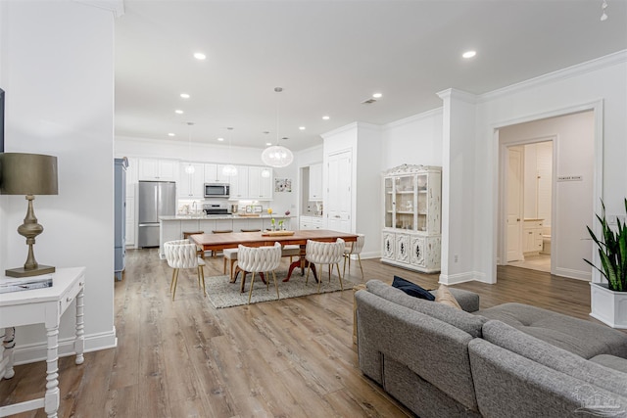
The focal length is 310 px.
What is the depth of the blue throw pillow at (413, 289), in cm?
208.0
